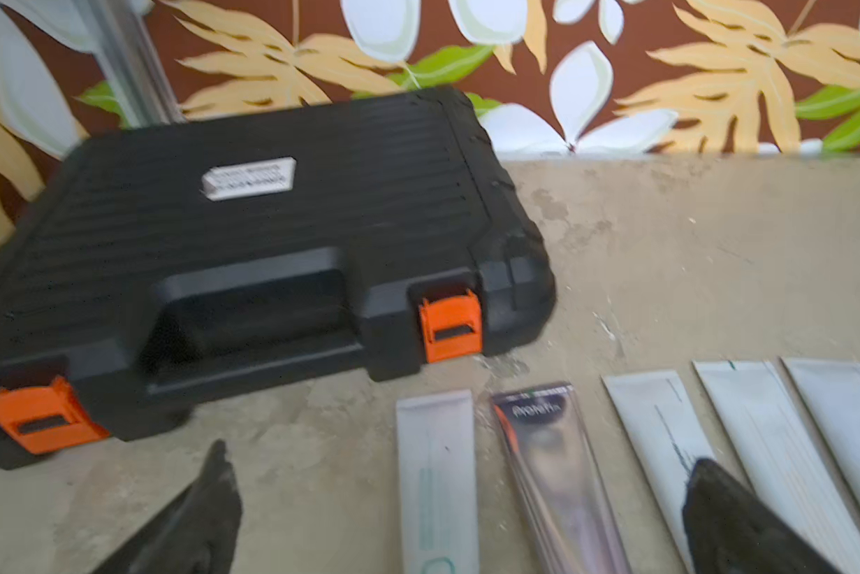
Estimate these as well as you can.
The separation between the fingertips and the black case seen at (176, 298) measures 10 inches.
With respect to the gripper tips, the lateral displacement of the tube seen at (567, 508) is 2 inches to the right.
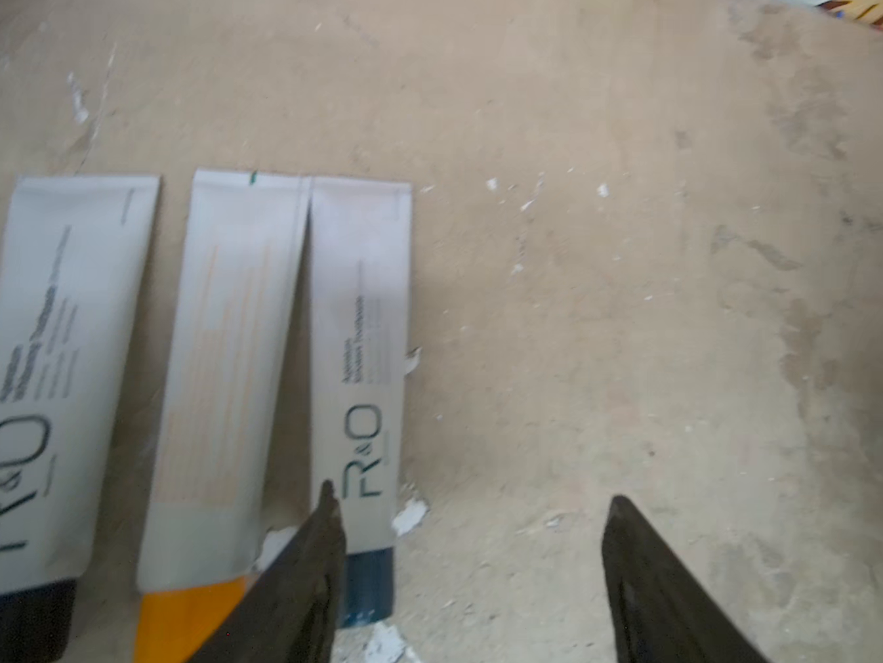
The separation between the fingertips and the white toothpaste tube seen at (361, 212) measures 6 inches.
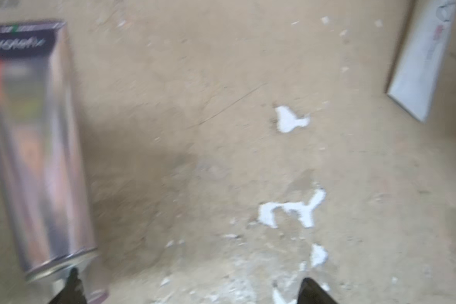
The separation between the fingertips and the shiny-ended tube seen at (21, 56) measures 6 inches.
